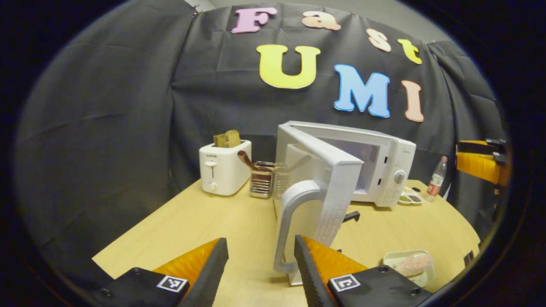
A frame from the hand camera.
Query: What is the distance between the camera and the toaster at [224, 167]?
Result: Its depth is about 49.5 cm.
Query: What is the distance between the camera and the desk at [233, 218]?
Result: Its depth is about 41.2 cm.
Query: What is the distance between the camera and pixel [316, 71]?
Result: Its depth is about 80.0 cm.
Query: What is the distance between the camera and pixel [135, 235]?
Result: Its depth is about 24.3 cm.
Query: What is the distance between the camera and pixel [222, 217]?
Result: Its depth is about 40.8 cm.
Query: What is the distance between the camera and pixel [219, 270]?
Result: Its depth is about 9.3 cm.
